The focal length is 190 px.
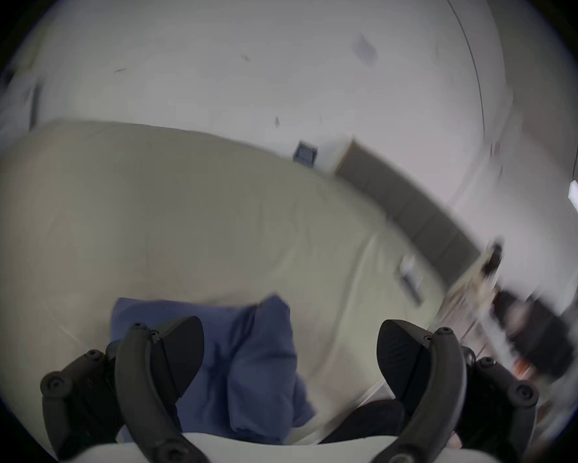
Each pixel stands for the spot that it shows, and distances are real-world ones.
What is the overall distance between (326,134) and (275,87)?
20.21 inches

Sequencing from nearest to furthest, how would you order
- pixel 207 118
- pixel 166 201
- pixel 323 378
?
pixel 323 378 < pixel 166 201 < pixel 207 118

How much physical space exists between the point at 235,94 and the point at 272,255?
3.105 ft

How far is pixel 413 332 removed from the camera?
0.205 ft

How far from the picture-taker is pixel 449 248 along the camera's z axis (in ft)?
2.271

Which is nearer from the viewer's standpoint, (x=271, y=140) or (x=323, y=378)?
(x=323, y=378)

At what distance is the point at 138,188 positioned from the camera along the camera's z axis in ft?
0.986

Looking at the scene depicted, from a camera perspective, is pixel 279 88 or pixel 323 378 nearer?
pixel 323 378

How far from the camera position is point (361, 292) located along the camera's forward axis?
40.2cm

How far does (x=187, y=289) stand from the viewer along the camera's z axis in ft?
0.716

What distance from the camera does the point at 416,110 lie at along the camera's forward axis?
1265mm

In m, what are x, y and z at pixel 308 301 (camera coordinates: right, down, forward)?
(0.034, 0.122, 0.310)

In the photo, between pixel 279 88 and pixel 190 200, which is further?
pixel 279 88

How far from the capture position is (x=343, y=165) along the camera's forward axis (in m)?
1.302

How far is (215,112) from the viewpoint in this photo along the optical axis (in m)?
0.832

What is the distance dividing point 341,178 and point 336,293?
42.79 inches

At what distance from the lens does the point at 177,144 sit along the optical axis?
554 mm

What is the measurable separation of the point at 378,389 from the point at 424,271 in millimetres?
689

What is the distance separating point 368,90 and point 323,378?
164.0 cm

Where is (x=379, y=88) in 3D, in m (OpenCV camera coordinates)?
(0.699, -1.134, 1.074)

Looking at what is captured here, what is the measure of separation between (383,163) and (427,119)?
0.844 metres

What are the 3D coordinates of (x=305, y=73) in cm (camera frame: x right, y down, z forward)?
(9.5, -95.3, 86.1)

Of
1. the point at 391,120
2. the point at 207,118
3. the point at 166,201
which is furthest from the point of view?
the point at 391,120
